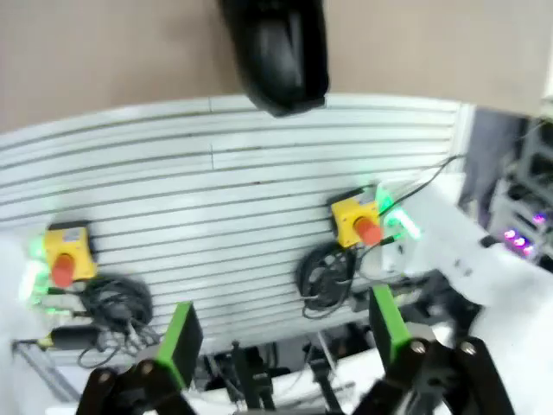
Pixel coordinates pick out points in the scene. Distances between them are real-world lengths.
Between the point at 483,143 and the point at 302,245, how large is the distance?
1.72 meters

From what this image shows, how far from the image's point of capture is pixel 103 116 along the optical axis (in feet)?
1.23

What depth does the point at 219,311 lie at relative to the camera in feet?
2.08

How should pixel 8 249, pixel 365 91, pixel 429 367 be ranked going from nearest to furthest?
pixel 429 367, pixel 365 91, pixel 8 249

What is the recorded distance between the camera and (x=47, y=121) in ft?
0.77

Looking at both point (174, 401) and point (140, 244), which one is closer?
point (174, 401)

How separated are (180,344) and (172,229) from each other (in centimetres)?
40.7

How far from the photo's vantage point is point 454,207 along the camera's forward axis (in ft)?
1.76

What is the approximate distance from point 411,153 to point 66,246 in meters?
0.62

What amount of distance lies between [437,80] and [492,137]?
180.0cm

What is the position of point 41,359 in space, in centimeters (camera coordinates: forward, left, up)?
(54.2, 57.8, -35.6)

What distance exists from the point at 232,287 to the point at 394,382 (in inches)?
21.77

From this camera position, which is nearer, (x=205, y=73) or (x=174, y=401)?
(x=174, y=401)

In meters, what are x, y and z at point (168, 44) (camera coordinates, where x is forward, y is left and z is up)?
(0.242, 0.099, 0.151)

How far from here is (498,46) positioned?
0.33m

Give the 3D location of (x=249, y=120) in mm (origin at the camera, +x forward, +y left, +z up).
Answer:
(445, 43, 135)

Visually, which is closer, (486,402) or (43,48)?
(486,402)

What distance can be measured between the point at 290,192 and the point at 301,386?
0.53m

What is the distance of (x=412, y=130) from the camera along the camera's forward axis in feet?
1.75

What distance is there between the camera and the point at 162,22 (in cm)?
22.9

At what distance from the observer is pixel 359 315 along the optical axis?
76.7 centimetres

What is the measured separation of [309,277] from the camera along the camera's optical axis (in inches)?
23.98

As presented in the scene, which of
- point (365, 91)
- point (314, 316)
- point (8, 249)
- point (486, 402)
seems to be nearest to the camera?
point (486, 402)
